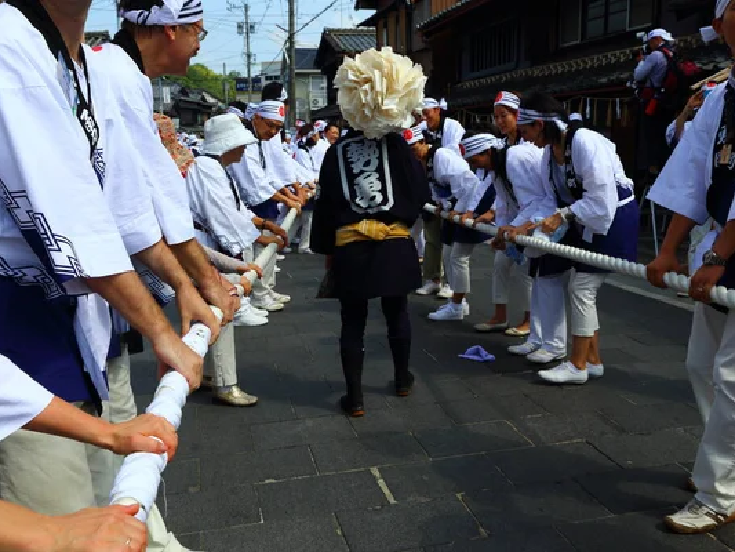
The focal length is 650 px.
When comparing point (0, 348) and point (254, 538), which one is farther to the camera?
point (254, 538)

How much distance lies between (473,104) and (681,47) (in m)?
6.71

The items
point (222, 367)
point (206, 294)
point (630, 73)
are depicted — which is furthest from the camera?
point (630, 73)

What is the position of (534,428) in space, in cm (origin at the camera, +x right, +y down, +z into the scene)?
(99, 91, 389)

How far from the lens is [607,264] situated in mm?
3247

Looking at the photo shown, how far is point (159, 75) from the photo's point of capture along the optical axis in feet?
8.35

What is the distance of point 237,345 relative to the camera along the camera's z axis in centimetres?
589

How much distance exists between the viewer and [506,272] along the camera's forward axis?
615cm

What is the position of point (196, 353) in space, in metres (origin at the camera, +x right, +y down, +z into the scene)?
(-0.47, 0.21, 1.78)

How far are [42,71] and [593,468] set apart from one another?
304 cm

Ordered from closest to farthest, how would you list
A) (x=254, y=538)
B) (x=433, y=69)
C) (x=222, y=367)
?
(x=254, y=538)
(x=222, y=367)
(x=433, y=69)

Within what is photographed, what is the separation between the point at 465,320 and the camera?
657 cm

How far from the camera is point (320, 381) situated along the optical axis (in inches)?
193

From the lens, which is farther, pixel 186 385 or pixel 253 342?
pixel 253 342

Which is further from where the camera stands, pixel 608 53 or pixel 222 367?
pixel 608 53

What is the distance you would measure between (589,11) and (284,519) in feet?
41.0

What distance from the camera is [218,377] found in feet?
14.4

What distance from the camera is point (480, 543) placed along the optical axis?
8.97 ft

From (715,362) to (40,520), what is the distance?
2610 mm

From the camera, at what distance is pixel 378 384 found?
4805 mm

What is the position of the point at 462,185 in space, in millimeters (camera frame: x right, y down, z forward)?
(947, -899, 6511)

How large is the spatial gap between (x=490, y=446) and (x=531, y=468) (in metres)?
0.32

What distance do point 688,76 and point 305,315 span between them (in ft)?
18.5
